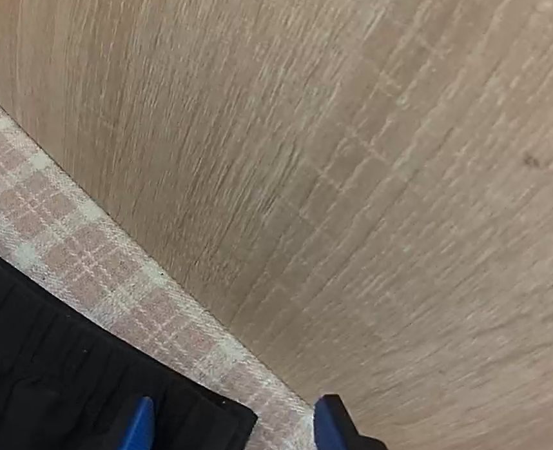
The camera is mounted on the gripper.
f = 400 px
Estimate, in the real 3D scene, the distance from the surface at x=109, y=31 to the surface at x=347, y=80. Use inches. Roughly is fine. 4 inches.
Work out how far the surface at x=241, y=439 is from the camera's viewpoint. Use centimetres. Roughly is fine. 13 centimetres.
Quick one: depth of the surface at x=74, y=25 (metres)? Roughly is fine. 0.13 metres.
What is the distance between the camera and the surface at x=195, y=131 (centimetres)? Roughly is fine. 13 centimetres.
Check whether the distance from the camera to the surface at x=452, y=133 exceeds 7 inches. No.
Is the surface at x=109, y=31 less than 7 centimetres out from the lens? No.
